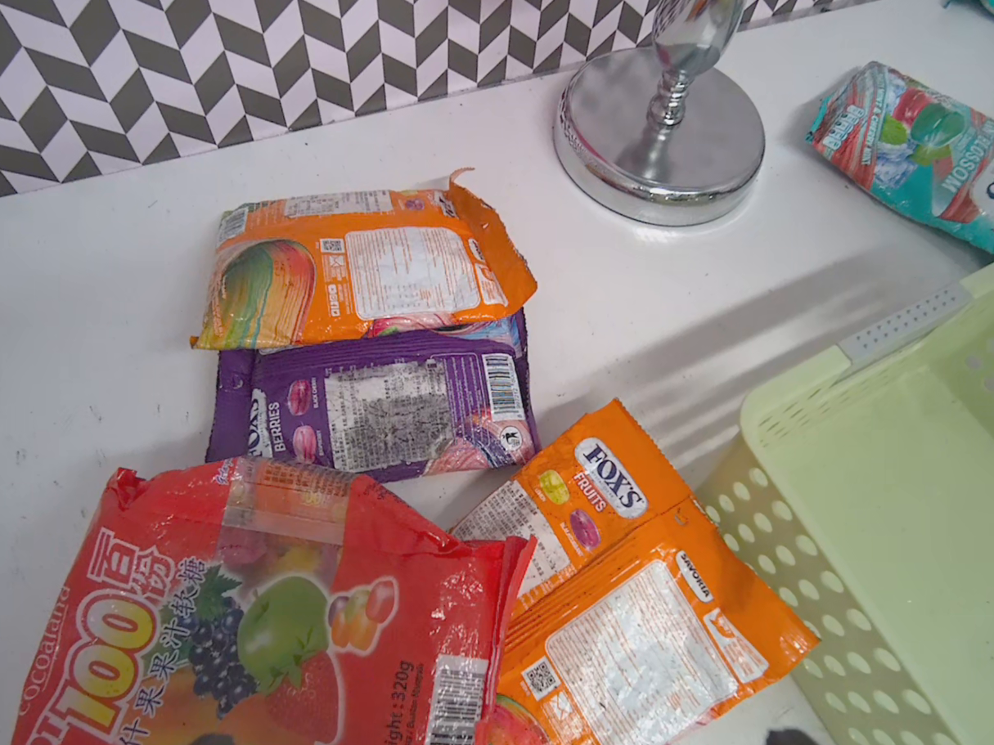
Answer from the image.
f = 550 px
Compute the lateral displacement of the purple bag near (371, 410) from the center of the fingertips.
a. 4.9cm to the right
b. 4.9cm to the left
b
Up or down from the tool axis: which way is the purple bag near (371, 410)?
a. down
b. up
a
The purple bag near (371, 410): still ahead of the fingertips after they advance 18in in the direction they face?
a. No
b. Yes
a
